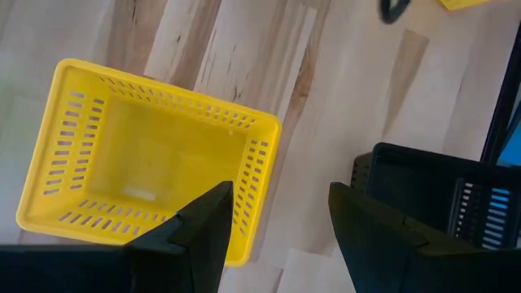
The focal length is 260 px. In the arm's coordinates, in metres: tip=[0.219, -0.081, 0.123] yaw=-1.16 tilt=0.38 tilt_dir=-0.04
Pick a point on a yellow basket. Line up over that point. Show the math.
Yellow basket: at (142, 142)
Where the gripper would land: (253, 171)
Offset right in the image ≈ -0.093 m
Offset up in the image ≈ 0.023 m
Image right, in the arm's axes = (cos(yaw), sin(yaw)) = (cos(-1.16), sin(-1.16)) = (0.399, -0.917)
Image up, in the arm's axes = (-sin(yaw), cos(yaw)) = (0.917, 0.399)
Move = offset right × image right + offset up × image up = -0.093 × (0.399, -0.917) + 0.023 × (0.917, 0.399) = (-0.016, 0.094) m
Goal = tip + move = (0.219, -0.081) + (-0.016, 0.094) = (0.203, 0.013) m
Length of the move = √((-0.016)² + 0.094²) = 0.095 m
Lined up to begin with (within 0.02 m)? 0.095 ≥ 0.02, so no
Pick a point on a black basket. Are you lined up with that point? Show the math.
Black basket: at (457, 192)
Where the gripper would land: (253, 171)
Offset right in the image ≈ 0.227 m
Offset up in the image ≈ -0.029 m
Image right, in the arm's axes = (cos(yaw), sin(yaw)) = (cos(-1.16), sin(-1.16)) = (0.399, -0.917)
Image up, in the arm's axes = (-sin(yaw), cos(yaw)) = (0.917, 0.399)
Move = offset right × image right + offset up × image up = 0.227 × (0.399, -0.917) + (-0.029) × (0.917, 0.399) = (0.064, -0.220) m
Goal = tip + move = (0.219, -0.081) + (0.064, -0.220) = (0.283, -0.301) m
Length of the move = √(0.064² + (-0.220)²) = 0.229 m
Lined up (within 0.02 m)? 0.229 ≥ 0.02, so no
